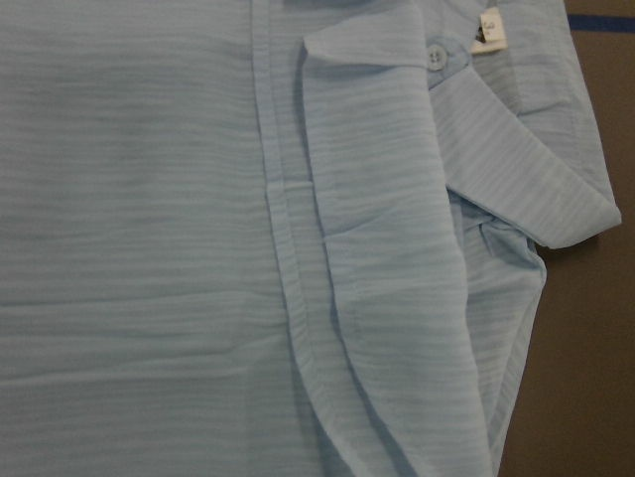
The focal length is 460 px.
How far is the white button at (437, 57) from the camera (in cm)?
23.9
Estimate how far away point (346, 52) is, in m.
0.219
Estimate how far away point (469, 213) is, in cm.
21.8
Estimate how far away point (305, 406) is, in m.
0.191
